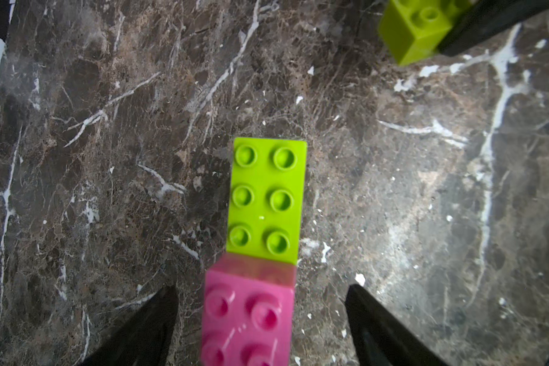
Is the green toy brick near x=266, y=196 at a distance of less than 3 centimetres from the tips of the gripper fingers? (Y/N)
N
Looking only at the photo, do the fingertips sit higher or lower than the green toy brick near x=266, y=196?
lower
